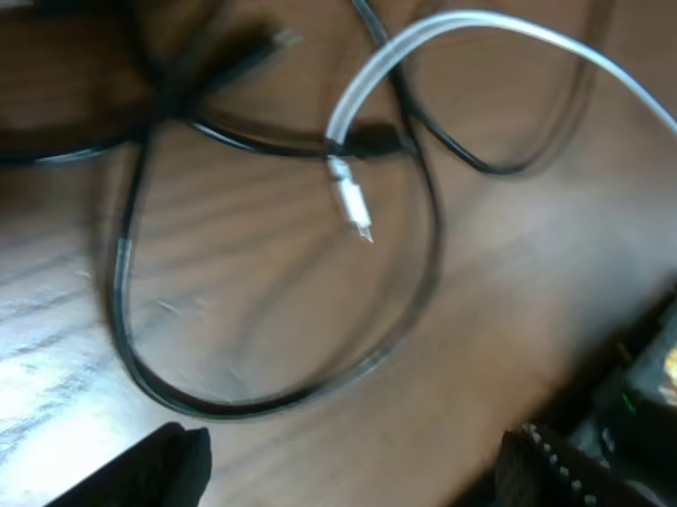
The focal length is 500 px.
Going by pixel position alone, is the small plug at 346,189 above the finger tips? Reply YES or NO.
YES
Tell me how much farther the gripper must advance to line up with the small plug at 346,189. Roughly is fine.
12 centimetres
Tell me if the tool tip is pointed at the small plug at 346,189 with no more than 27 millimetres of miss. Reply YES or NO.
YES
